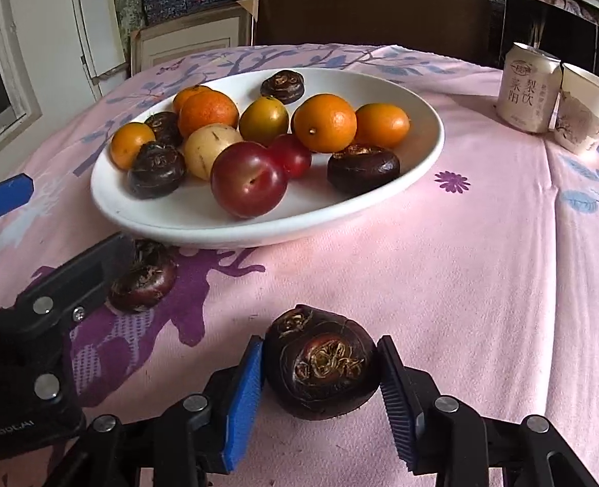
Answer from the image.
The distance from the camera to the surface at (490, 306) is 0.13m.
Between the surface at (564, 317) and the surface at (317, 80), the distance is 0.29m.
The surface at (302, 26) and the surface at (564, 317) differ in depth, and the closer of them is the surface at (564, 317).
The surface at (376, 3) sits 0.82m from the camera.
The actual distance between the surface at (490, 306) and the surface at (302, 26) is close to 1.17m.
